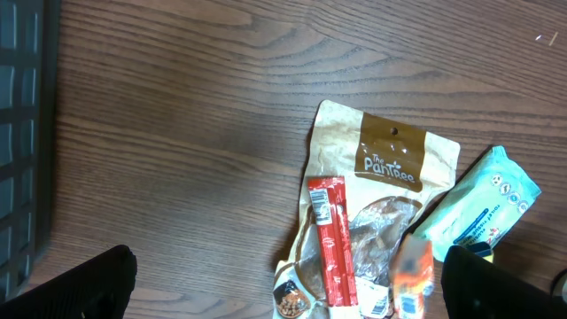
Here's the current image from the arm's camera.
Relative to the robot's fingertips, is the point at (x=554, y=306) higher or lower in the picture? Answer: The point at (x=554, y=306) is lower in the picture.
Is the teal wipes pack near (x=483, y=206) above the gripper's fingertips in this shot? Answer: Yes.
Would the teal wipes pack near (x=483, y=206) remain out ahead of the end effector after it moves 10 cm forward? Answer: Yes
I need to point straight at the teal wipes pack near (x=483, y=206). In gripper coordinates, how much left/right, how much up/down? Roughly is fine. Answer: Move 20 cm right and 10 cm down.
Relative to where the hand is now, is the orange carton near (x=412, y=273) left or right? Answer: The orange carton near (x=412, y=273)? right.
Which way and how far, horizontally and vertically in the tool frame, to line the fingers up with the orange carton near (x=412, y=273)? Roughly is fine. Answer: It's 12 cm right and 14 cm down.
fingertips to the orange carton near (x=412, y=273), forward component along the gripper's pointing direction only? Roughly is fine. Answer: Approximately 12 cm.
